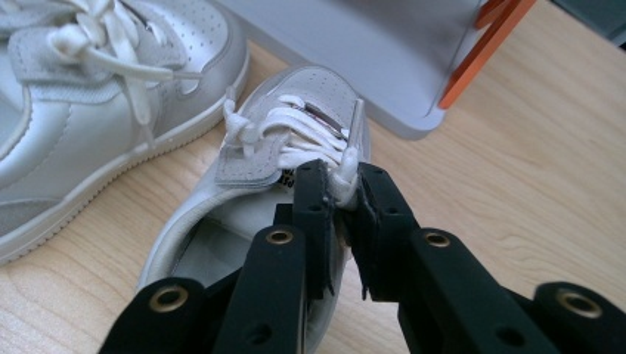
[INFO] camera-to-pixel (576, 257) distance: 21 cm
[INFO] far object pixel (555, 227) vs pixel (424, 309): pixel (555, 227)
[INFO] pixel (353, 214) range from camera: 10 cm
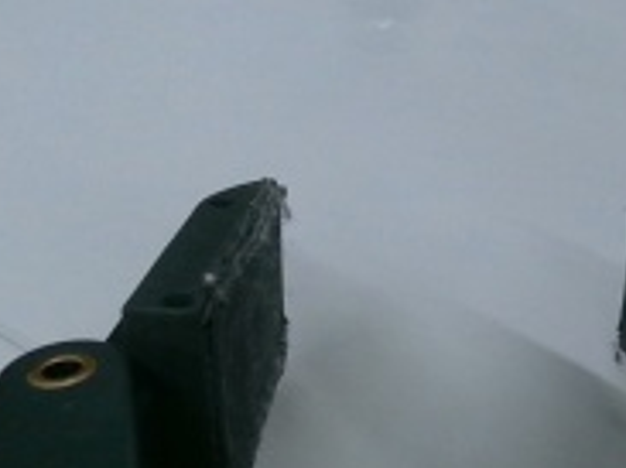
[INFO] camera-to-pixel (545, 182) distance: 15 cm
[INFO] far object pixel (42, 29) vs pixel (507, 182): pixel (42, 29)
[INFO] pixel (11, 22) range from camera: 20 cm
